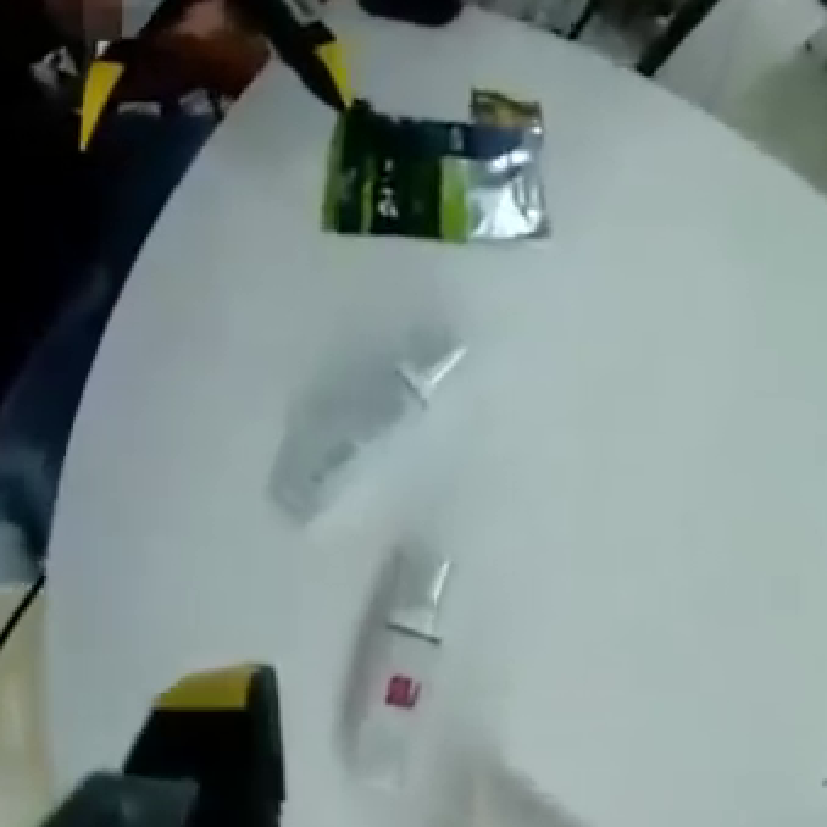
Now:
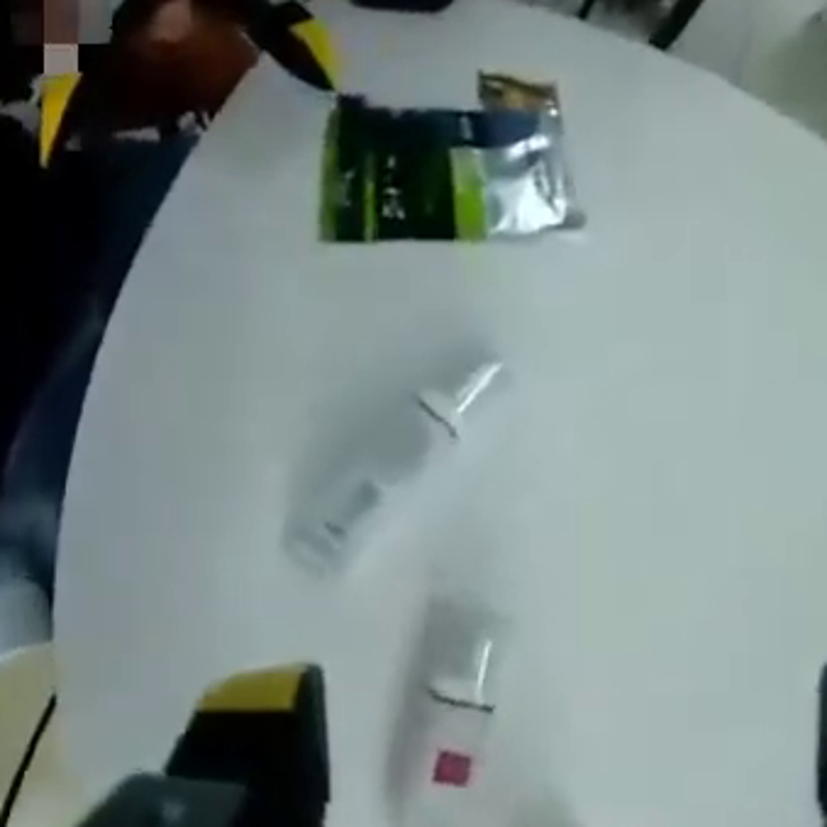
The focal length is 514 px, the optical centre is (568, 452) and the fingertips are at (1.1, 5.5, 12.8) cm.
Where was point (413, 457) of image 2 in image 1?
[387, 420]
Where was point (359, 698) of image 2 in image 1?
[325, 630]
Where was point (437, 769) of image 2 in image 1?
[389, 692]
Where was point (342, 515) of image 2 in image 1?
[323, 467]
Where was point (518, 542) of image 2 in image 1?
[472, 500]
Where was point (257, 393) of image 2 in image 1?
[255, 359]
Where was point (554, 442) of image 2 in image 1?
[511, 418]
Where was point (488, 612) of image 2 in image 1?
[444, 557]
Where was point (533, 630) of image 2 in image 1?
[483, 577]
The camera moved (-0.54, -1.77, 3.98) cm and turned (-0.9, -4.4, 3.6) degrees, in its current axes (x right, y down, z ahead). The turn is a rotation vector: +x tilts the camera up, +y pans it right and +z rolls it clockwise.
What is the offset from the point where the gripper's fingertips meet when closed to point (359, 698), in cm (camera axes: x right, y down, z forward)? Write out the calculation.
Same point in image 1: (325, 630)
Lens distortion: too large to triangulate
Depth ≈ 19.7 cm
Right of the camera ≈ -9.3 cm
Down from the camera ≈ 11.0 cm
From the fingertips = (right, down, depth) − fingertips = (-9.3, 11.0, 19.7) − (1.1, 5.5, 12.8) = (-10.4, 5.5, 6.9) cm
If I closed now, would that point be between the fingertips? no
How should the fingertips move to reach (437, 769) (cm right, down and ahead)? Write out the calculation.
Same point in image 1: (389, 692)
Lens distortion: too large to triangulate
Depth ≈ 17.5 cm
Right of the camera ≈ -5.3 cm
Down from the camera ≈ 12.9 cm
From the fingertips = (right, down, depth) − fingertips = (-5.3, 12.9, 17.5) − (1.1, 5.5, 12.8) = (-6.4, 7.4, 4.7) cm
If I closed now, would that point be between the fingertips? no
